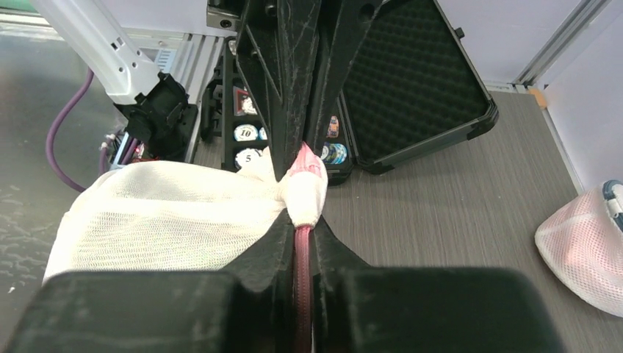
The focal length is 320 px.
### For this image, determine the depth of pixel 267,85. Use centimeters. Roughly is fine. Use a full sentence.
In camera coordinates, pixel 267,85 has a depth of 17 cm.

### Between pixel 499,53 and pixel 597,188, what's the distance? Use centimeters. Roughly is fine. Tell me briefly.
Straight-line distance, pixel 499,53 to pixel 597,188: 39 cm.

### Relative to the camera, is pixel 499,53 nearer than pixel 597,188? Write 1 for yes and 0 for no.
0

